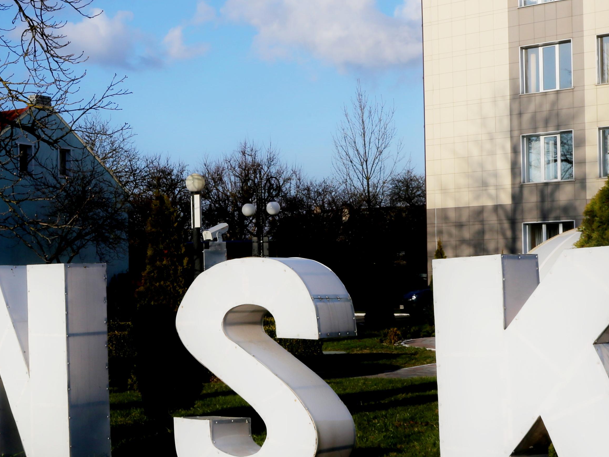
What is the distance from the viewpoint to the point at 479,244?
33.6m

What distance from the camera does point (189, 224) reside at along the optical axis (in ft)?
160

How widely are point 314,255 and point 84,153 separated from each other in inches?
427

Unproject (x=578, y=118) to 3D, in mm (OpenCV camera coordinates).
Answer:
(7994, -3195, 32349)

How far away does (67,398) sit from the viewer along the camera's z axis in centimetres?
845

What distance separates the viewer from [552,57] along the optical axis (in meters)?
32.7

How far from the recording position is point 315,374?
297 inches

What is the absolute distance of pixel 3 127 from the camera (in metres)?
15.0

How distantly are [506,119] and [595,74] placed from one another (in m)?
2.75

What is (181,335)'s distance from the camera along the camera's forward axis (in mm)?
7884

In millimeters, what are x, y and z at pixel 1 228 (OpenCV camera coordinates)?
(-4892, -23, 16023)

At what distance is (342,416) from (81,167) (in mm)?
33948

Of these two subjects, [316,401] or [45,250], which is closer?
[316,401]

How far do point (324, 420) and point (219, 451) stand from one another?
89 centimetres

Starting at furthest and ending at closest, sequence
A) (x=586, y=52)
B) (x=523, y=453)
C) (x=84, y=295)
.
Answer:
1. (x=586, y=52)
2. (x=84, y=295)
3. (x=523, y=453)

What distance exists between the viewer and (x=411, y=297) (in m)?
33.5

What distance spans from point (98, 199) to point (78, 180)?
11.3 ft

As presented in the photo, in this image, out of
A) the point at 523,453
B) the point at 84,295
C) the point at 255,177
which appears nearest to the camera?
the point at 523,453

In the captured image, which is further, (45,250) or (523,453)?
(45,250)

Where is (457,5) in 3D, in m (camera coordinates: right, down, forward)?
(4.62, -6.89, 33.61)

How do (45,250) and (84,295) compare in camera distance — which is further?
(45,250)

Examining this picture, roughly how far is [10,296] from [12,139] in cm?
682

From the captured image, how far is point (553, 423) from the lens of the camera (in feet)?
20.1
